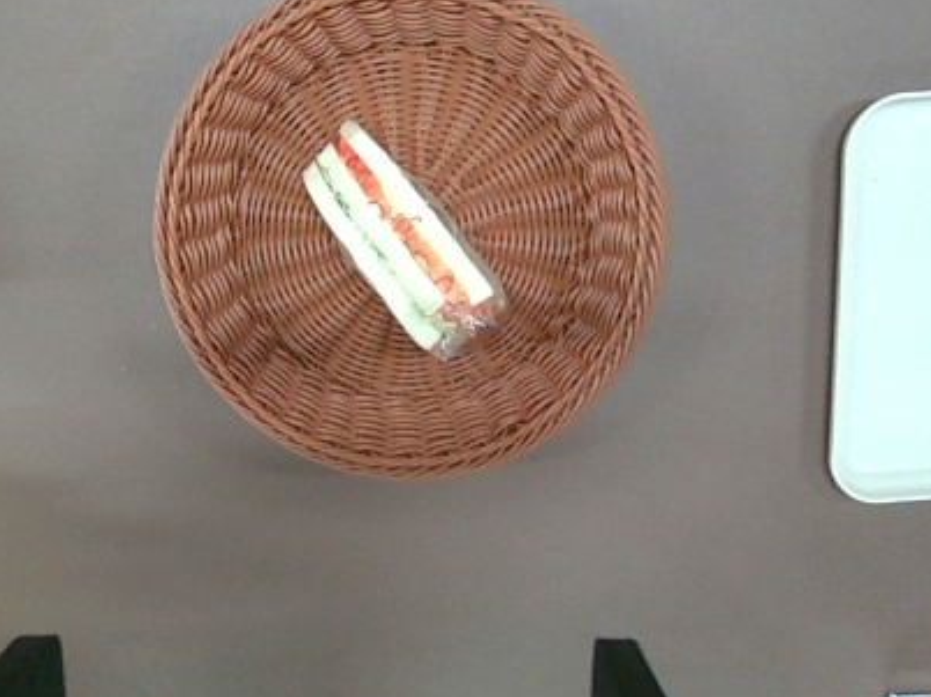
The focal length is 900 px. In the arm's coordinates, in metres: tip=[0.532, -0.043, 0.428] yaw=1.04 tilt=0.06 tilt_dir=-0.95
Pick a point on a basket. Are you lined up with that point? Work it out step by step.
Basket: pixel (480, 86)
Spot straight below the gripper: (395, 300)
Gap right in the image: about 0.053 m
Gap up in the image: about 0.132 m
Image right, in the arm's axes = (cos(yaw), sin(yaw)) = (cos(1.04), sin(1.04)) = (0.506, 0.862)
Image up, in the arm's axes = (-sin(yaw), cos(yaw)) = (-0.862, 0.506)
Move = gap right * image right + gap up * image up = 0.053 * (0.506, 0.862) + 0.132 * (-0.862, 0.506) = (-0.087, 0.112) m
Target = tip + move = (0.532, -0.043) + (-0.087, 0.112) = (0.445, 0.069) m
Distance to move = sqrt((-0.087)^2 + 0.112^2) = 0.142 m
Lined up (within 0.02 m)? 0.142 >= 0.02, so no
